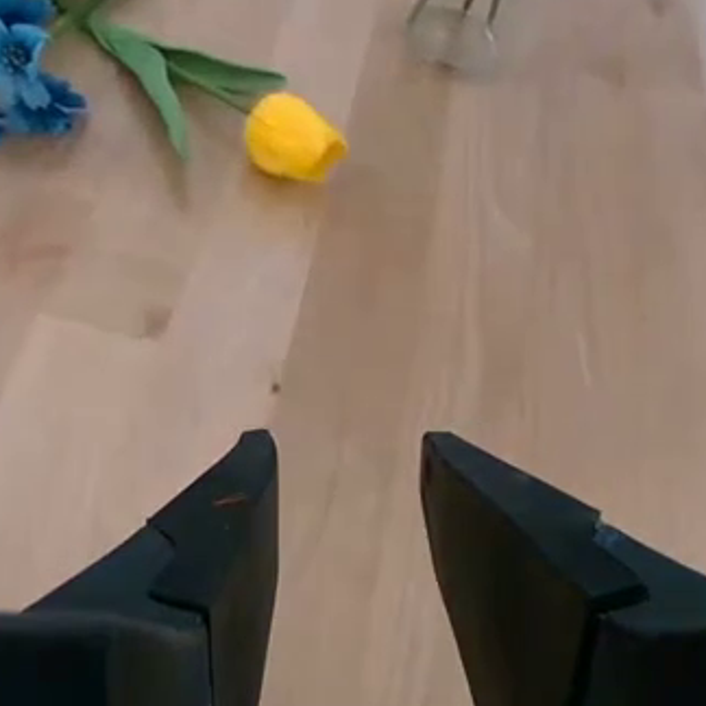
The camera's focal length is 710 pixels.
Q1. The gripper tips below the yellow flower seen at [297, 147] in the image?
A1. Yep

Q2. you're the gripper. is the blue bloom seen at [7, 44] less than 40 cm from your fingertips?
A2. Yep

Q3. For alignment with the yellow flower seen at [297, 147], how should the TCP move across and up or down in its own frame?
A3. 0.7 cm to the left / 3.7 cm up

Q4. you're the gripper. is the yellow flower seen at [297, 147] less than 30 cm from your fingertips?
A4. Yep

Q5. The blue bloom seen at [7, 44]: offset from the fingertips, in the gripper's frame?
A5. 12.0 cm to the left / 7.6 cm up / 20.2 cm forward

